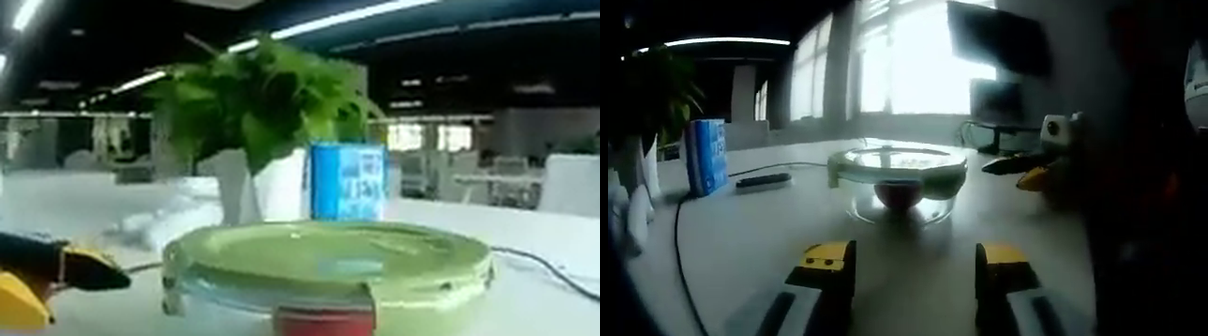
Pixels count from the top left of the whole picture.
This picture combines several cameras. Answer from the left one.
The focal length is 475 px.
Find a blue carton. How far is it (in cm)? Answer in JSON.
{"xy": [348, 182], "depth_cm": 60.2}
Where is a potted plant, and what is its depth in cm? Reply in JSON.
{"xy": [253, 108], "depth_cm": 70.0}
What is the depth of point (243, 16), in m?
4.718
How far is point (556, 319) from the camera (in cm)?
32.9
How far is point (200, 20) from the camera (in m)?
4.794
